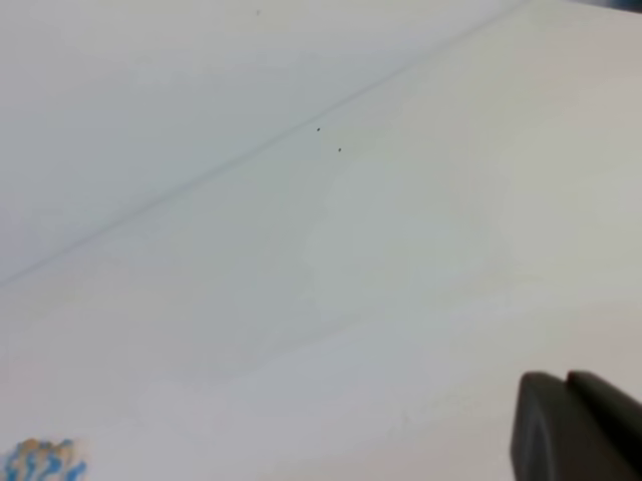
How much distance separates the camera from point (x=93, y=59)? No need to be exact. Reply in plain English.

The distance between the camera and point (x=93, y=59) comes out to 20 inches.

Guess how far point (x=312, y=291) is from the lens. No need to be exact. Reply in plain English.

Relative to the camera, point (x=312, y=291) sits at a depth of 16 inches.

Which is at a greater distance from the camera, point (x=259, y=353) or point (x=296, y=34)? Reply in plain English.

As for point (x=259, y=353) and point (x=296, y=34), the farther away is point (x=296, y=34).

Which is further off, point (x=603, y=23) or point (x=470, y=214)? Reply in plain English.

Of the two, point (x=603, y=23) and point (x=470, y=214), the farther is point (x=603, y=23).

